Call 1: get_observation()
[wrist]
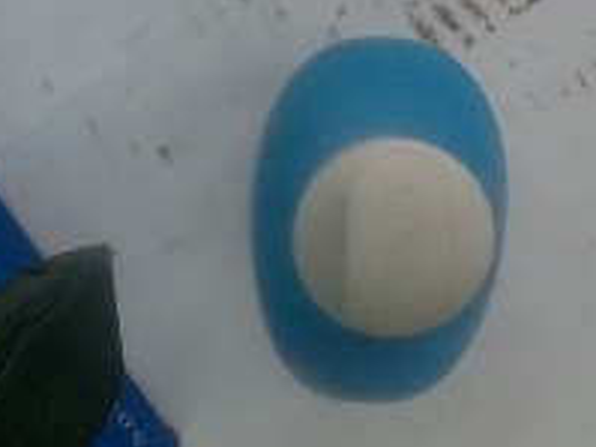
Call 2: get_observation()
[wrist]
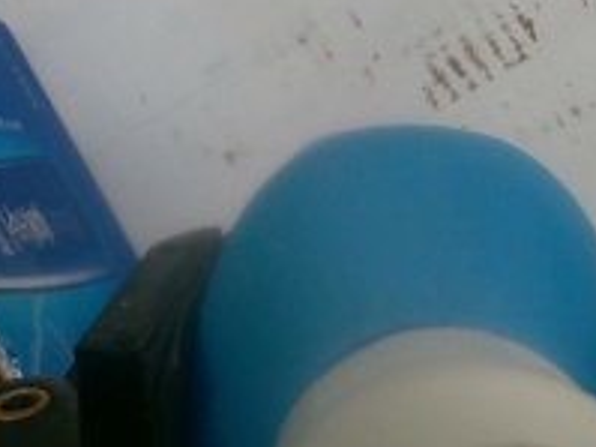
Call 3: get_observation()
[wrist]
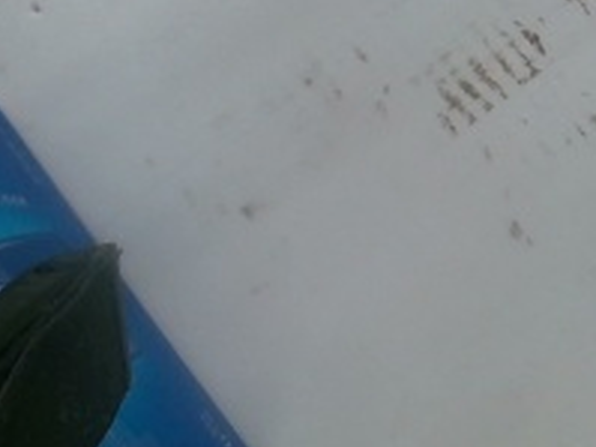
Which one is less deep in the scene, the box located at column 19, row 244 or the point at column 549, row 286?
The box located at column 19, row 244.
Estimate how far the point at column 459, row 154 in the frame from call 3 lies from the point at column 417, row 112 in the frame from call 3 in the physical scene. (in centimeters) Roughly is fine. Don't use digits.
Three centimetres.
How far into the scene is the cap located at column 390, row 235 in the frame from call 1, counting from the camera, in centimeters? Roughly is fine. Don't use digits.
Ten centimetres.
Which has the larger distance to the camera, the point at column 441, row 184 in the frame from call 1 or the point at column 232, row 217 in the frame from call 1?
The point at column 232, row 217 in the frame from call 1.
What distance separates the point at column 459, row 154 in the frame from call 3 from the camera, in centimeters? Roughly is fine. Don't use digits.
Thirty-five centimetres.
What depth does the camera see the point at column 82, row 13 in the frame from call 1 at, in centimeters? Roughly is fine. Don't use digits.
Twenty-eight centimetres.
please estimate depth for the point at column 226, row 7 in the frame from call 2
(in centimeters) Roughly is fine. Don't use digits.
Thirty-six centimetres.
